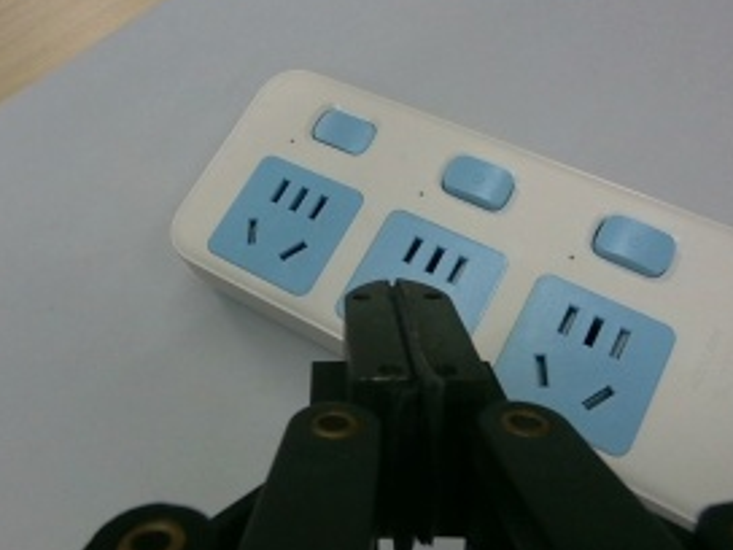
The distance separating the power strip @ <715, 300> and the point at <650, 106> is roughly 8.5cm.
The distance separating the point at <130, 36> and the point at <119, 111> is roughly 3.9cm.
The distance separating the point at <354, 98> and the point at <260, 12> is roughly 8.9cm.
The distance separating the point at <208, 68> and the point at <130, 141> is roughly 4.2cm.
The power strip @ <715, 300> lies at roughly 14.1cm from the camera.
